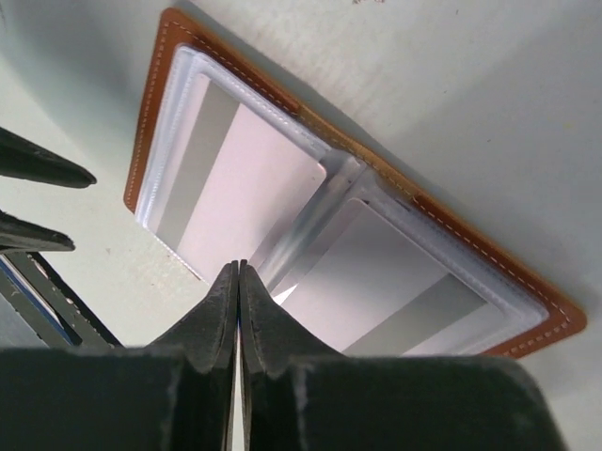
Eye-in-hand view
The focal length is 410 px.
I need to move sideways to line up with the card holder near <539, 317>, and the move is 3.3 inches to the right.
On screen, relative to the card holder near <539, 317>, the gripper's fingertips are higher.
